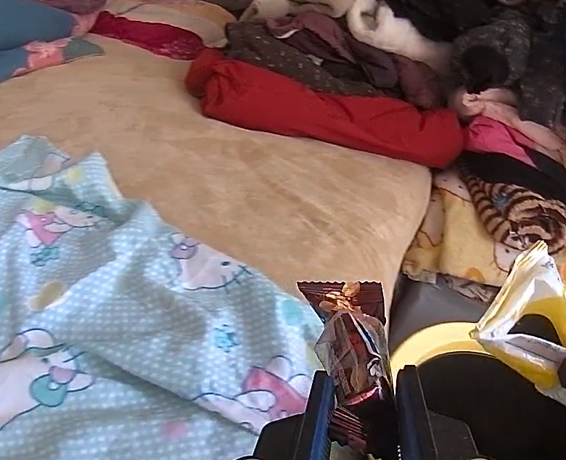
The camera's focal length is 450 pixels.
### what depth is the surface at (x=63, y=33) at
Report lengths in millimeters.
908 millimeters

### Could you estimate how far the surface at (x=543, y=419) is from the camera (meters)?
0.363 meters

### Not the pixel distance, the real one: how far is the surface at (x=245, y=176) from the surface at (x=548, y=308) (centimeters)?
46.6 centimeters

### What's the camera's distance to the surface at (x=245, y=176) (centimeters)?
60.4 centimeters

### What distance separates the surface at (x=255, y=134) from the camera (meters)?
0.746 meters

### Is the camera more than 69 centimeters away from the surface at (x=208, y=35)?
yes

